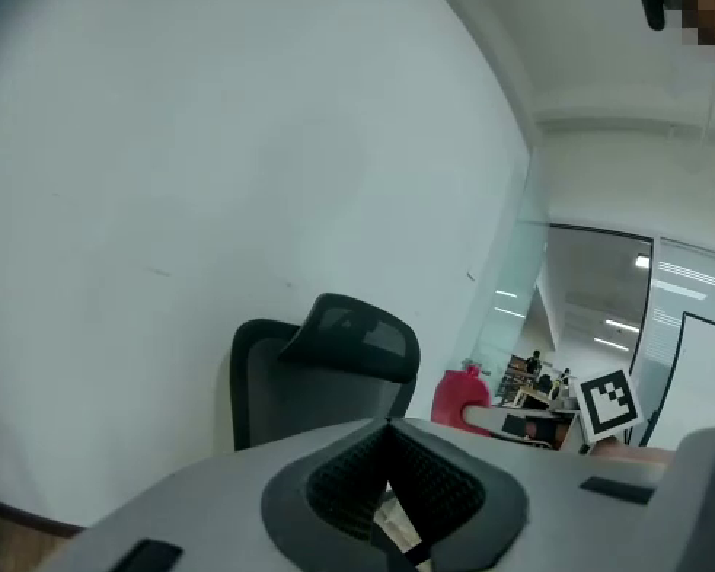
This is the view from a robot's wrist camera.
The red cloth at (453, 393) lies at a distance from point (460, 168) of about 92 cm.
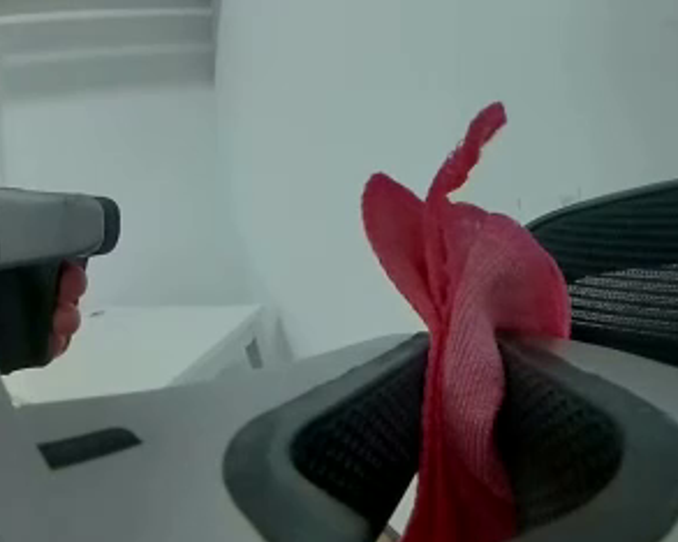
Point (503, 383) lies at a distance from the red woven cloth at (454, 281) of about 3 cm.
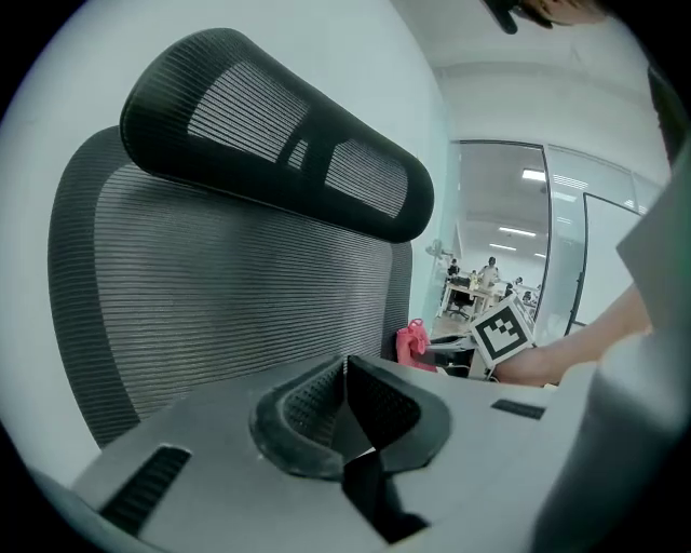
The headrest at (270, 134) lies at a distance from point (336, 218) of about 12 cm.
